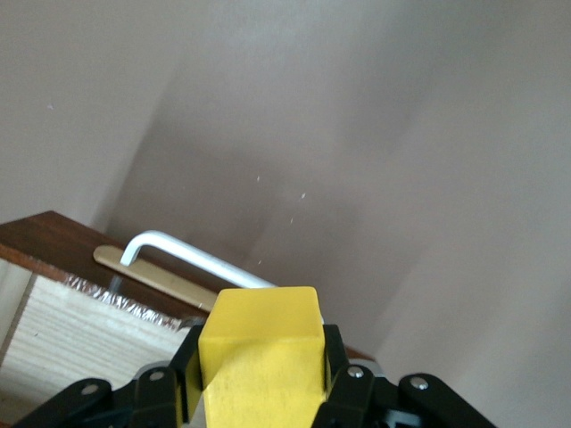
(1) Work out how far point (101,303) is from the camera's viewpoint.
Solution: 11.6 inches
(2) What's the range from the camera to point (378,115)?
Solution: 15.0 inches
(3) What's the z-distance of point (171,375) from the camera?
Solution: 4.5 inches
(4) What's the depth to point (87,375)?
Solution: 12.0 inches
